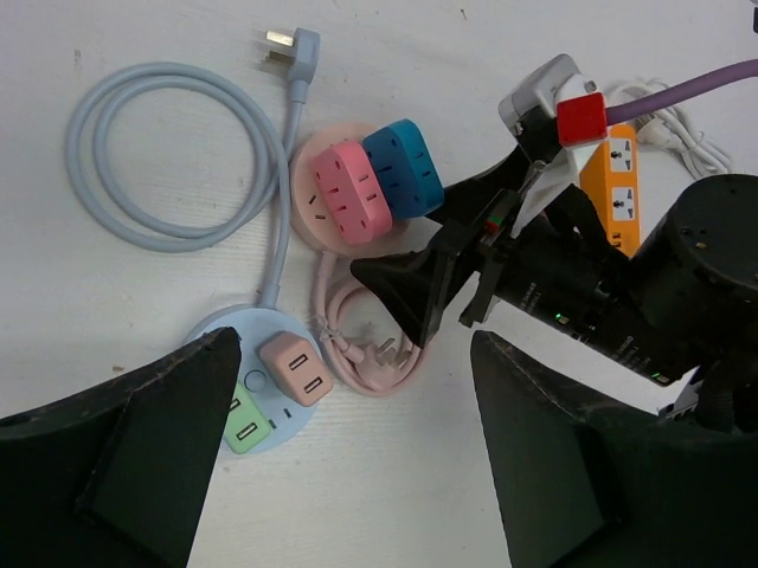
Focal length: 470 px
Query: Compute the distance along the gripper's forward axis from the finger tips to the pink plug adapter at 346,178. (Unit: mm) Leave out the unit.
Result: 153
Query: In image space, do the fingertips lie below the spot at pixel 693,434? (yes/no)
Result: No.
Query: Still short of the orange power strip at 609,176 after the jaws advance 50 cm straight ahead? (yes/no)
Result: No.
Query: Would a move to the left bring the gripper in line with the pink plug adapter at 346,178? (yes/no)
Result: Yes.
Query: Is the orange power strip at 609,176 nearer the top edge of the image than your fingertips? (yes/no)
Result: Yes.
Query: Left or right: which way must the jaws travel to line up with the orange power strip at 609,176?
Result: right
